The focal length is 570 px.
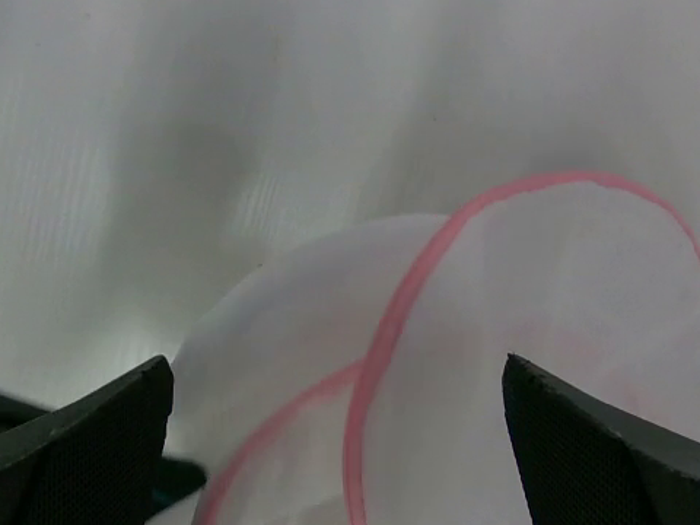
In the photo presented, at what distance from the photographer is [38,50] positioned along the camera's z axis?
10.06 inches

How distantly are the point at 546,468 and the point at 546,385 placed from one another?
0.02m

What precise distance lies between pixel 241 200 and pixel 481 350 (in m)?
0.13

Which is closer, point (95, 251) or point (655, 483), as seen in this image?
point (655, 483)

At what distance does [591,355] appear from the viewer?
25.8cm

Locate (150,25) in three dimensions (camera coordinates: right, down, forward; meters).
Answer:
(-0.087, -0.104, 0.252)

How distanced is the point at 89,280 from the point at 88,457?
187 mm

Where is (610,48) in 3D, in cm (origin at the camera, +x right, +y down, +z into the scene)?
(10.9, -9.0, 24.4)

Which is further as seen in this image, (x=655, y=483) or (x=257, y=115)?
(x=257, y=115)

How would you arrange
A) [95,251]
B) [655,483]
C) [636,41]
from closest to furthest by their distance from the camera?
[655,483] < [636,41] < [95,251]

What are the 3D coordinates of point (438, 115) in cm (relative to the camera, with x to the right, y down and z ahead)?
(3.8, -6.3, 25.1)

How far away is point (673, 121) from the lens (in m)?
0.25

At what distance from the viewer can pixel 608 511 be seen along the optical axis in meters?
0.09

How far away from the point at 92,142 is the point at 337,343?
0.473 feet

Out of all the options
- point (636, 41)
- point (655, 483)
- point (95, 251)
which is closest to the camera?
point (655, 483)

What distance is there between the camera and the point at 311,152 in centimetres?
25.6

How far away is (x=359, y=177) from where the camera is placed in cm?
25.6

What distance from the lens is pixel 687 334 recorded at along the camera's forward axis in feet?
0.84

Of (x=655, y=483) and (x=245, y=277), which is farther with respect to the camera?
(x=245, y=277)

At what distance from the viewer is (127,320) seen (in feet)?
0.88

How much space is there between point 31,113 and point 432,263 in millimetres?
194

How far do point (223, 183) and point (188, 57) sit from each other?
2.21 inches

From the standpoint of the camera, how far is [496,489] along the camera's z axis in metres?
0.26
